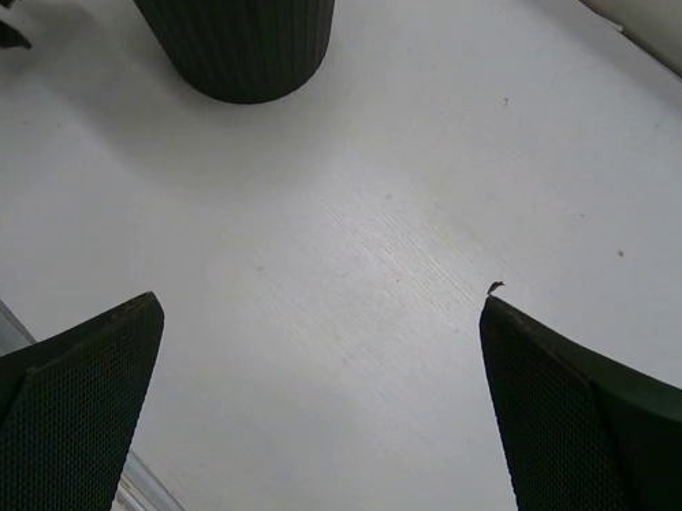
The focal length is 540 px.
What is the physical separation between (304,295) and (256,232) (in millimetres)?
81

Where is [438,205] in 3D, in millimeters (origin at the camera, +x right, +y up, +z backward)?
(102, 52, -561)

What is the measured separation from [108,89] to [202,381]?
13.08 inches

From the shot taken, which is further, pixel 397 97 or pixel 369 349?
pixel 397 97

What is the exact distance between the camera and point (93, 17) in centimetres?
59.9

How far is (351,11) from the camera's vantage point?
0.612 metres

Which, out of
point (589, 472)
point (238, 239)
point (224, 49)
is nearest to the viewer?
point (589, 472)

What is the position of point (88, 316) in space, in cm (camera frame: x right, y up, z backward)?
(-24.8, -6.0, -52.3)

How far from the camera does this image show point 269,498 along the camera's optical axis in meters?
0.490

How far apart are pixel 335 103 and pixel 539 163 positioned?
0.758 ft

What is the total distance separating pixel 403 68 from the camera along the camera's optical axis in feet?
1.958

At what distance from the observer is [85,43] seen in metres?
0.590

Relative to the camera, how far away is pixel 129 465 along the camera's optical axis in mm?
493

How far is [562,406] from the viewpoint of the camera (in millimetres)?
93

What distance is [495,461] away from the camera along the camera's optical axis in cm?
50.5

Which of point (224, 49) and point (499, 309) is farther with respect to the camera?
point (224, 49)

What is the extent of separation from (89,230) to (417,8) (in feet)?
1.441

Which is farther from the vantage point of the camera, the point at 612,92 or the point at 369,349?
the point at 612,92

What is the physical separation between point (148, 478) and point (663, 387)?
0.501 meters

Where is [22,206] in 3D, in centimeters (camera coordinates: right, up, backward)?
(-32.8, 5.0, -54.6)

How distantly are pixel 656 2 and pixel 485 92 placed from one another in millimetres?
208

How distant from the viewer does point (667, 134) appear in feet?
1.936

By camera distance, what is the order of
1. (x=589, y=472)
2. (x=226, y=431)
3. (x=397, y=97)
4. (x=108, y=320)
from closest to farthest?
1. (x=589, y=472)
2. (x=108, y=320)
3. (x=226, y=431)
4. (x=397, y=97)
